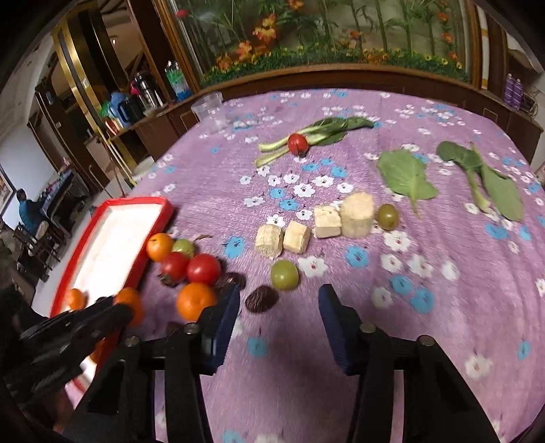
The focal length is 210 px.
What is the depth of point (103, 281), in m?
0.228
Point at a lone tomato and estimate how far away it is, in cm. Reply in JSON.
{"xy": [297, 143], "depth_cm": 27.9}
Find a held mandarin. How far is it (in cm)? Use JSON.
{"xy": [131, 302], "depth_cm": 13.4}
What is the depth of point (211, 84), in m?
1.081
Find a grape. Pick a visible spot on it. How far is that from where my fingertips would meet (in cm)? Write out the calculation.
Where the fingertips would meet: pixel (279, 292), depth: about 12.9 cm
Grape: pixel (284, 274), depth: about 16.7 cm
Ahead = object depth - fingertip depth = 16.7 - 12.9 = 3.8 cm
Right of the fingertips: about 0.4 cm
Down from the fingertips: about -0.4 cm
Straight-line distance = sqrt(ahead^2 + right^2 + down^2) = sqrt(3.8^2 + 0.4^2 + (-0.4)^2) = 3.8 cm
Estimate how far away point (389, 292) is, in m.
0.153
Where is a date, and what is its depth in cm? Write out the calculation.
Position in the image: (261, 298)
Opposite edges: (252, 291), (270, 308)
Size in pixels = sqrt((270 - 252)^2 + (308 - 291)^2) = 25 px
Physical size: about 2.1 cm
Distance = focal length * physical size / size in pixels = 210 * 2.1 / 25 = 17.6 cm
